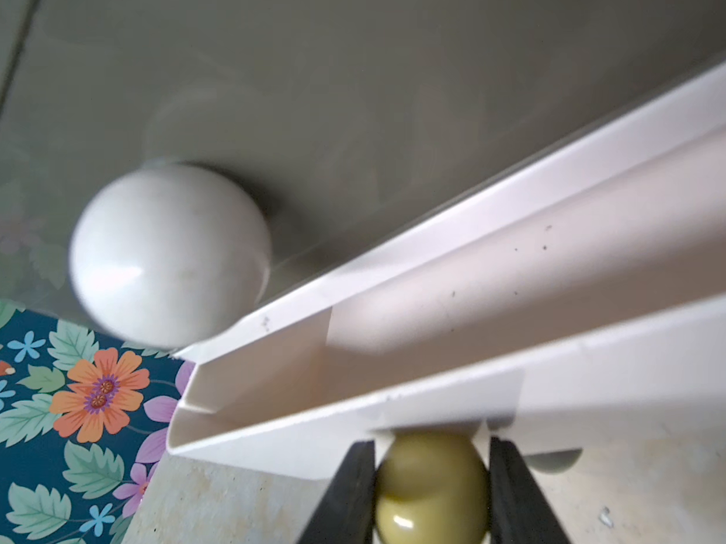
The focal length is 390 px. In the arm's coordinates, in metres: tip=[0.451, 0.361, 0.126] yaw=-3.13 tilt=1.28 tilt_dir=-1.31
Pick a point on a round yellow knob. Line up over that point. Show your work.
Round yellow knob: at (430, 529)
Spot straight below the gripper: (424, 462)
Error right in the image ≈ 0.008 m
Error up in the image ≈ -0.014 m
Image right, in the arm's axes = (cos(yaw), sin(yaw)) = (cos(-3.13), sin(-3.13)) = (-1.000, -0.012)
Image up, in the arm's axes = (-sin(yaw), cos(yaw)) = (0.012, -1.000)
Move = error right * image right + error up * image up = 0.008 * (-1.000, -0.012) + (-0.014) * (0.012, -1.000) = (-0.008, 0.014) m
New position = tip + move = (0.451, 0.361) + (-0.008, 0.014) = (0.443, 0.375) m
Length of the move = sqrt((-0.008)^2 + 0.014^2) = 0.016 m
Lined up to begin with (within 0.02 m)? 0.016 < 0.02, so yes
